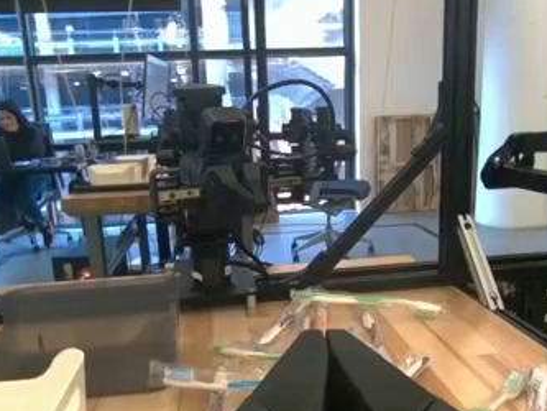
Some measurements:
The sideways correction needed to align the end effector with the green toothbrush is 20.6cm right.
Going by the hand-eye camera, the hand must shift toward the green toothbrush down.
